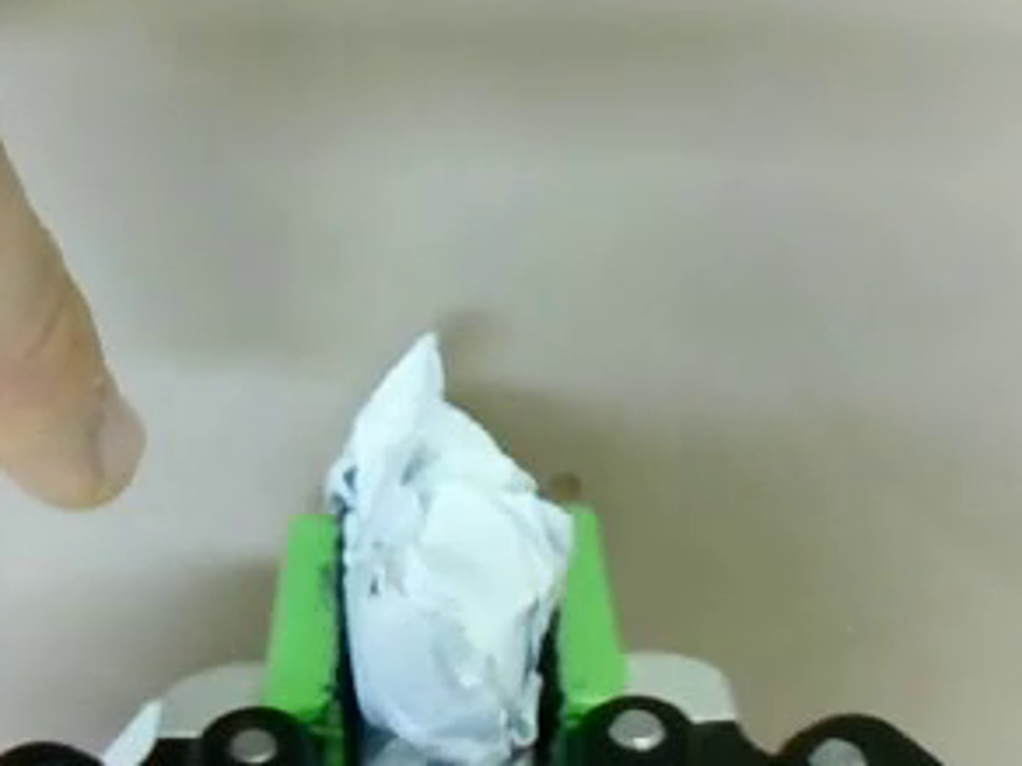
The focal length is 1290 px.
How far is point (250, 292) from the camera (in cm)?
16.3
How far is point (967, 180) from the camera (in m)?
0.156
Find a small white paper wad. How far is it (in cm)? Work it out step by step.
Pixel: (439, 508)
Endpoints: (346, 608), (561, 586)
Size in pixels = √((561 - 346)² + (608 - 586)²) = 216 px
Real size ≈ 2.2 cm
Distance from the camera = focal length × real size / size in pixels = 1290 × 2.2 / 216 = 13.1 cm
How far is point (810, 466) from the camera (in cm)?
15.8
